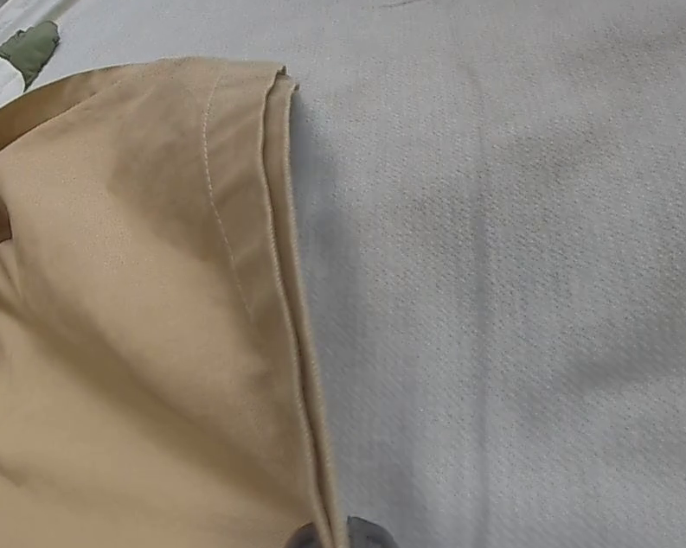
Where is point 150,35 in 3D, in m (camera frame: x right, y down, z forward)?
(-0.143, -0.180, 0.299)

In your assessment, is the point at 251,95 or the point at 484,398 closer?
the point at 484,398

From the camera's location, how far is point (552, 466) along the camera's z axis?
0.088 m

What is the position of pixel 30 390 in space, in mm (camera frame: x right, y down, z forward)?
(-119, 43, 145)

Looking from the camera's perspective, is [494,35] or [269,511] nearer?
[269,511]

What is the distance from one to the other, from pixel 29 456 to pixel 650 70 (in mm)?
253

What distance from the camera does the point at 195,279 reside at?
13.2cm

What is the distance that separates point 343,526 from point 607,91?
150 mm

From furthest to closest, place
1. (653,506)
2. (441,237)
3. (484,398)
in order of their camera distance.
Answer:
(441,237)
(484,398)
(653,506)

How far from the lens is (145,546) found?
0.355 ft

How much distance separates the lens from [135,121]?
16.2cm

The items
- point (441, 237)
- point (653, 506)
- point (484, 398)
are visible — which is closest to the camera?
point (653, 506)

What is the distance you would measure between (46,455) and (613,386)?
0.172m

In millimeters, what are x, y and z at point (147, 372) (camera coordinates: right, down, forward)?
(-56, 28, 121)

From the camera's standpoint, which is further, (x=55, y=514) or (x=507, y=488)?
(x=55, y=514)

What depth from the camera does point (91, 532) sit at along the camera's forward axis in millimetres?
114

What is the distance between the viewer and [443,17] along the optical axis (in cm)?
18.3

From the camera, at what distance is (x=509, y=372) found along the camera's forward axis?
10.2 centimetres

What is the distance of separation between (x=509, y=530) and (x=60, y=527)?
0.135m

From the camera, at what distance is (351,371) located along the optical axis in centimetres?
11.9

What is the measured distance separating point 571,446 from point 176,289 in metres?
0.115

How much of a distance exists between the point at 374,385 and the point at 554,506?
52 mm

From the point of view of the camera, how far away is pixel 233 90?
0.487 feet
